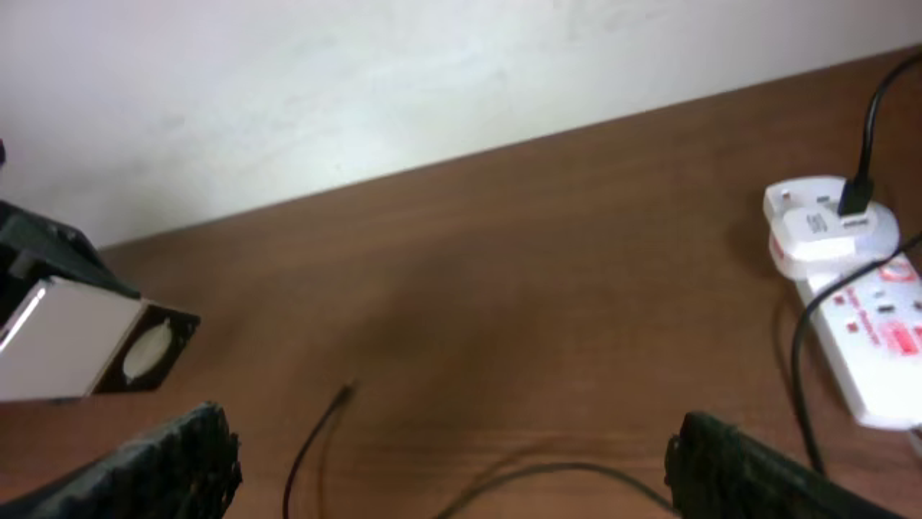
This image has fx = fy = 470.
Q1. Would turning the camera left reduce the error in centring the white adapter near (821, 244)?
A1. no

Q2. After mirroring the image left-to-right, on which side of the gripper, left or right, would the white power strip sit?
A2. left

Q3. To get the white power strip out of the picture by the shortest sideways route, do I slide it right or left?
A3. right

